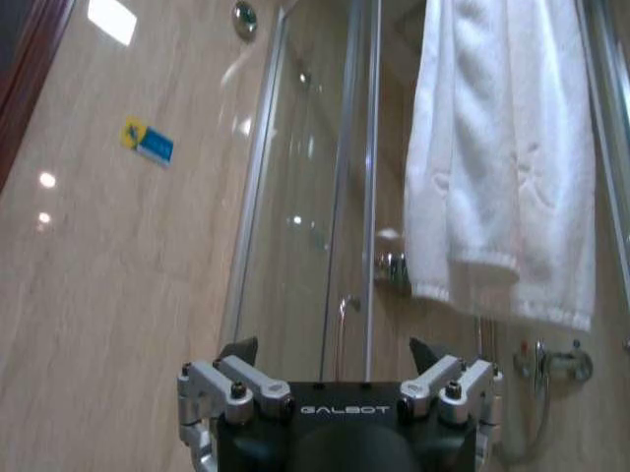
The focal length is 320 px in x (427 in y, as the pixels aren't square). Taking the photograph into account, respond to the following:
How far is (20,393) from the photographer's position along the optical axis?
24.01 inches

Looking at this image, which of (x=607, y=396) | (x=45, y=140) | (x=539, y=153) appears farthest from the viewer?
(x=607, y=396)

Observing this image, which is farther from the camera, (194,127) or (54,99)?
(194,127)

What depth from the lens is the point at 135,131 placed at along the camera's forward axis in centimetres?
81.8

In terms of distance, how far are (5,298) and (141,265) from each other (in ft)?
0.787

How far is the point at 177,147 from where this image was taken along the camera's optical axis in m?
0.882

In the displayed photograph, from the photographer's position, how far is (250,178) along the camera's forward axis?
39.38 inches

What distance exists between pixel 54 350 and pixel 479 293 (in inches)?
31.72

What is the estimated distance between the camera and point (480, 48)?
0.531m

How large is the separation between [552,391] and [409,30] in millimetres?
1053

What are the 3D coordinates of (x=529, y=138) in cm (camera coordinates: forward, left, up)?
(45.8, -30.2, 11.0)

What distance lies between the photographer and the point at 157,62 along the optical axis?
0.880 meters

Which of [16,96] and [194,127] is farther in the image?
[194,127]

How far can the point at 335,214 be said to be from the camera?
66.3 cm

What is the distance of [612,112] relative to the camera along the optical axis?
0.770 m

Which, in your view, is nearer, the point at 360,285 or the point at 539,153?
the point at 539,153

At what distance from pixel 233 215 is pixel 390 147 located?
0.895 metres

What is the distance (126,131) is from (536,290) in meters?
0.904

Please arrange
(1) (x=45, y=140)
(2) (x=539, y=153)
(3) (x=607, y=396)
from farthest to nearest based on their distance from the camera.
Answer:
(3) (x=607, y=396)
(1) (x=45, y=140)
(2) (x=539, y=153)

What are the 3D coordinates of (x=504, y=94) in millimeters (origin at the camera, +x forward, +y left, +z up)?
(481, -280, 164)

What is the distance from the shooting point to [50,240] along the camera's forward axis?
675mm

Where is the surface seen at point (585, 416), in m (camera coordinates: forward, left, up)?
(0.848, -0.710, -0.353)

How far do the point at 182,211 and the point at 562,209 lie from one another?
823 mm
